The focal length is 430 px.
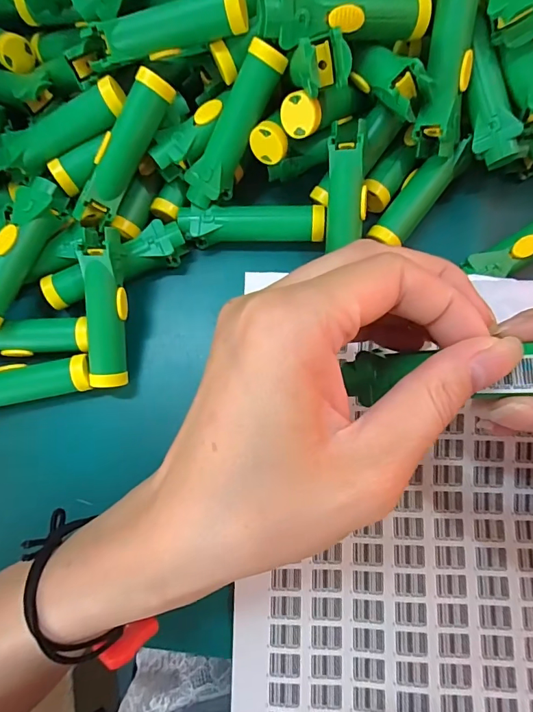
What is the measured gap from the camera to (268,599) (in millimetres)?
209

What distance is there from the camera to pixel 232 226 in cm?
23.6

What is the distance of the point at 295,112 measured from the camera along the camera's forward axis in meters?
0.203

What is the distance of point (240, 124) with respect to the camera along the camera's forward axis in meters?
0.216

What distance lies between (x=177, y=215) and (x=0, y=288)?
9.9 cm

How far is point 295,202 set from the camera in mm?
268

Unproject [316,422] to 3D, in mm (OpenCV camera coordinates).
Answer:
(13, 18, 116)

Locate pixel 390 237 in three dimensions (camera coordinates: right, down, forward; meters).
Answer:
(0.066, -0.063, 0.228)

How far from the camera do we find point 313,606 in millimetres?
209

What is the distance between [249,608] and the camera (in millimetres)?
209

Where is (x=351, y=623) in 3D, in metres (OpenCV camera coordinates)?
(0.041, 0.130, 0.207)

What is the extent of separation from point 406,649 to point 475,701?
37mm

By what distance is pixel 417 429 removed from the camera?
12.1 cm

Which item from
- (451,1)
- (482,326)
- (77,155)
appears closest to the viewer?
(482,326)

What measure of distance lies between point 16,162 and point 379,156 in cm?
19.5

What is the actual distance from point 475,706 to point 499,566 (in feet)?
0.206

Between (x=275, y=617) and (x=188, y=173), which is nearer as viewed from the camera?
(x=275, y=617)

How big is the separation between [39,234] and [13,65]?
0.369 ft

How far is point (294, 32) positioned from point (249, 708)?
31.5 cm

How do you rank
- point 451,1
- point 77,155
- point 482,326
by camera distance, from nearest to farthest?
point 482,326 < point 451,1 < point 77,155

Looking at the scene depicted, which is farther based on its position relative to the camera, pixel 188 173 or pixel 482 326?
pixel 188 173

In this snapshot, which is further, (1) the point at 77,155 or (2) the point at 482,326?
(1) the point at 77,155

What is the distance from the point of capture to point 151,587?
0.416 ft
